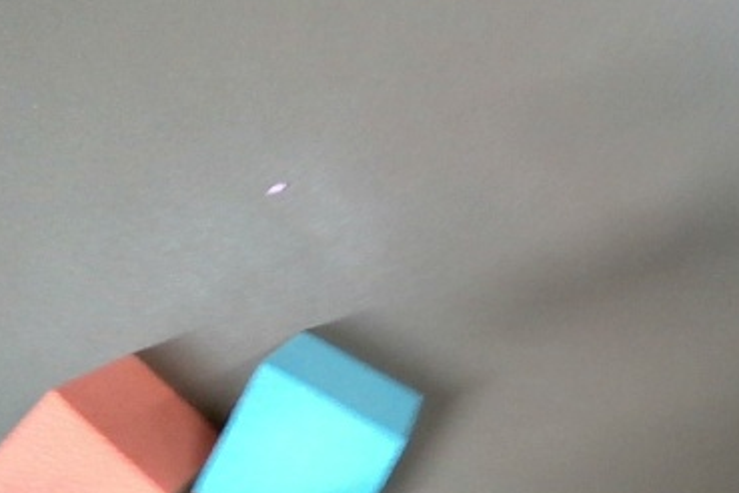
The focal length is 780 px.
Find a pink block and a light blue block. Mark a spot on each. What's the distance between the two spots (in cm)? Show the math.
Pink block: pixel (111, 445), depth ≈ 29.5 cm
Light blue block: pixel (311, 445), depth ≈ 29.3 cm
Difference in the image plane ≈ 7.7 cm
Depth difference = 29.5 - 29.3 = 0.2 cm
Total distance = √(difference in the image plane² + depth difference²) = √(7.7² + 0.2²) = 7.7 cm
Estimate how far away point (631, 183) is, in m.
0.335
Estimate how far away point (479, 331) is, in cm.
34.5
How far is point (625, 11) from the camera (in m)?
0.327
